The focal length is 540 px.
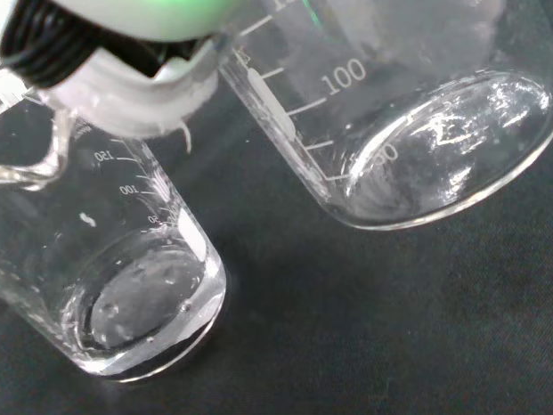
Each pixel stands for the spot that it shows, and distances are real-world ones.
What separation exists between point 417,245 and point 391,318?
3.1 centimetres

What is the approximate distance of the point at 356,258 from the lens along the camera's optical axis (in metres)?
0.197

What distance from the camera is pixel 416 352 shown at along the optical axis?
0.533ft

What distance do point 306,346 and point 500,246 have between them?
2.81 inches

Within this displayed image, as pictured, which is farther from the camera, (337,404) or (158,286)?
(158,286)

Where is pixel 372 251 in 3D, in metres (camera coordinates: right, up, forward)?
(0.035, -0.016, 0.196)

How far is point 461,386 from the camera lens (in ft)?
0.494

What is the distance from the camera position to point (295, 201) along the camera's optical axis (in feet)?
0.757

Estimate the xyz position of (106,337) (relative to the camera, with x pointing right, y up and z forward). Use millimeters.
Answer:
(-57, -44, 184)

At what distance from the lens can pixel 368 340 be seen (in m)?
0.171

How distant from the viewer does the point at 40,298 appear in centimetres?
17.1

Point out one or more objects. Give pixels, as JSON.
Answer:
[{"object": "standing beaker", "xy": [115, 287]}]

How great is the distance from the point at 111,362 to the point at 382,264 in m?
0.099

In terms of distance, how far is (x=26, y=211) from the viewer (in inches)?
5.85

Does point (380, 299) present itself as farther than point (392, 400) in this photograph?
Yes

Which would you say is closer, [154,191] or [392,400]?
[392,400]

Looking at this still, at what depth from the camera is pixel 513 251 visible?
175 millimetres

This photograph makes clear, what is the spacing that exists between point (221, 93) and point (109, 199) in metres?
0.174
